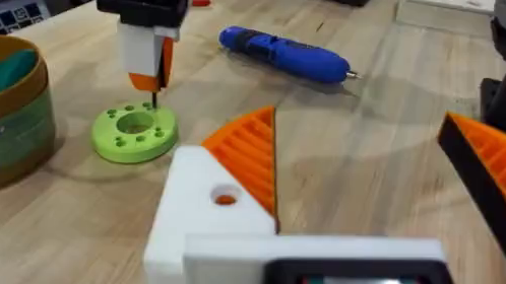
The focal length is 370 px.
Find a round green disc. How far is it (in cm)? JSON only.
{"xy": [133, 130], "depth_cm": 41.6}
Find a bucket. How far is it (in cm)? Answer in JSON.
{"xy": [2, 127], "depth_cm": 31.2}
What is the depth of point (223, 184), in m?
0.137
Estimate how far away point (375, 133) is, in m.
0.447
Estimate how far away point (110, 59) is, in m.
0.546
